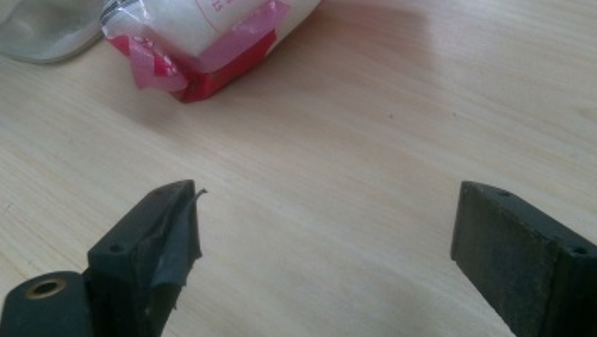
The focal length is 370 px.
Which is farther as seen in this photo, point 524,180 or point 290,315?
point 524,180

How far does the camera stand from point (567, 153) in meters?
0.16

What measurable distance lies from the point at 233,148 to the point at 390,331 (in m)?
0.10

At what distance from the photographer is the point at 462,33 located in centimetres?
20.3

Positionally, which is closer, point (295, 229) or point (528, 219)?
point (528, 219)

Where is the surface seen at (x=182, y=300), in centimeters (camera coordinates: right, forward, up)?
(-4.0, 12.5, -4.6)

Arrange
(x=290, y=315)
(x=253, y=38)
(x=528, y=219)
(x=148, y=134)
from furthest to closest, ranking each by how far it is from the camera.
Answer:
(x=148, y=134) > (x=253, y=38) > (x=290, y=315) > (x=528, y=219)

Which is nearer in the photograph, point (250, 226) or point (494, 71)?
point (250, 226)

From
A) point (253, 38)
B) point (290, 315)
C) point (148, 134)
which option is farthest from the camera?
point (148, 134)

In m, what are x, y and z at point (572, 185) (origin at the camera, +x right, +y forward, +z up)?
(0.109, 0.148, -0.007)

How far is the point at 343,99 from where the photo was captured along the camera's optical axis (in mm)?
176

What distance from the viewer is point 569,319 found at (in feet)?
0.22

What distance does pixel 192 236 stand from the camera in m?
0.09

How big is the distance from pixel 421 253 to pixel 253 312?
6.3 centimetres

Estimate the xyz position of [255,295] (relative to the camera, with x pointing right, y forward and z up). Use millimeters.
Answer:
(-15, 125, -44)

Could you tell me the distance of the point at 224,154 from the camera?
0.16 metres

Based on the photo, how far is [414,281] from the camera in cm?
12.7

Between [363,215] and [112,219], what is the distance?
98mm

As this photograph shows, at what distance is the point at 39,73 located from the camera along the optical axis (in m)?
0.19

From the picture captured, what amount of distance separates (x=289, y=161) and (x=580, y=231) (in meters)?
0.11

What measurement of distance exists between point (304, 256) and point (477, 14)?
0.17 metres

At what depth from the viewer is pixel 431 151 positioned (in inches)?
6.24

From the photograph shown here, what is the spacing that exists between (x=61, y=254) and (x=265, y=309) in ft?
0.26
